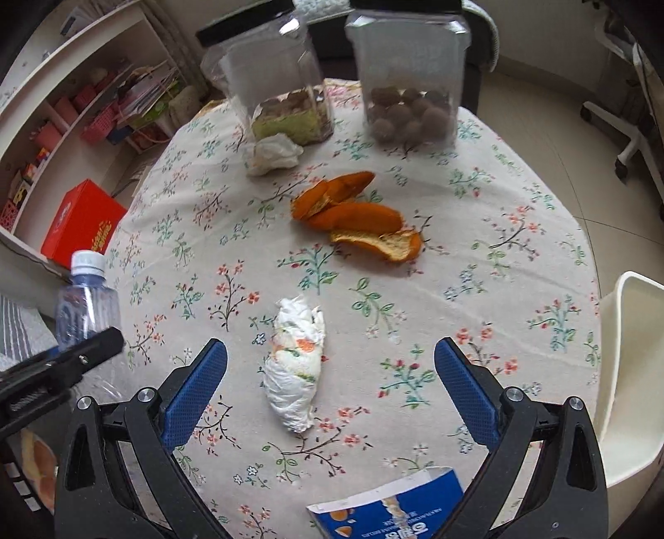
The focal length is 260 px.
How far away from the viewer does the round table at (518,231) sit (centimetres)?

Approximately 17.0 cm

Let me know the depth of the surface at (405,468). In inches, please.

Approximately 5.0 in

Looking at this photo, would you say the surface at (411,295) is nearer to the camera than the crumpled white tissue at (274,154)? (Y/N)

Y

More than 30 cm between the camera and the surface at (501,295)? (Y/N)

N

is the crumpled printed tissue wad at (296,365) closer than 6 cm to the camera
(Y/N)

N

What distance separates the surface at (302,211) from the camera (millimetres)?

Approximately 193 mm

